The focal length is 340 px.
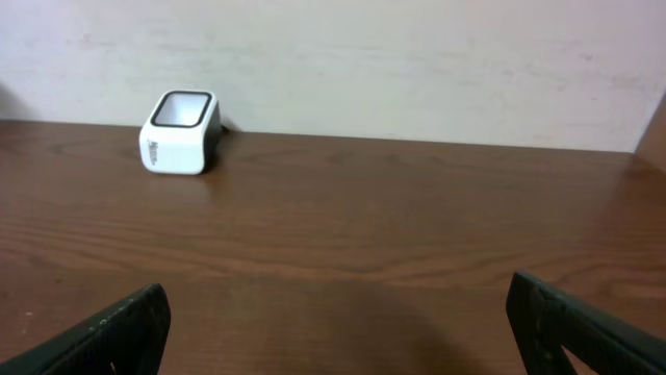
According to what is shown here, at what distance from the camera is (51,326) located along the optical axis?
0.870 ft

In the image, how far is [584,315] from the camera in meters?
0.068

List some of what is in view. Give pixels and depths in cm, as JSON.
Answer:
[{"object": "pale wall", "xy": [363, 52], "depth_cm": 53.5}]

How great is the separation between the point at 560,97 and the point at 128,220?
2.180 feet

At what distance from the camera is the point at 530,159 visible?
56.0cm

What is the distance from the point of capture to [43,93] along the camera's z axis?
0.587 meters

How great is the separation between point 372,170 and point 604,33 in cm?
40.9

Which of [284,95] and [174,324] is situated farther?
[284,95]

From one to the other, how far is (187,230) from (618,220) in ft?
1.721

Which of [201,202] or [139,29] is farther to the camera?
[139,29]

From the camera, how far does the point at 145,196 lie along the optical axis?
42.4 cm

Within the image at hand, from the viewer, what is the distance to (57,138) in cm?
55.5

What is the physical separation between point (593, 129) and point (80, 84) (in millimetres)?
893

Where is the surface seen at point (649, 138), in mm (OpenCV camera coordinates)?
(546, -82, 571)

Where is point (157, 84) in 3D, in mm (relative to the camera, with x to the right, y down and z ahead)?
(-294, -172, 572)

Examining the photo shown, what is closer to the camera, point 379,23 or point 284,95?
point 379,23

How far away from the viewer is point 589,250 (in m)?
0.371

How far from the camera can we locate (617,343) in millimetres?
60
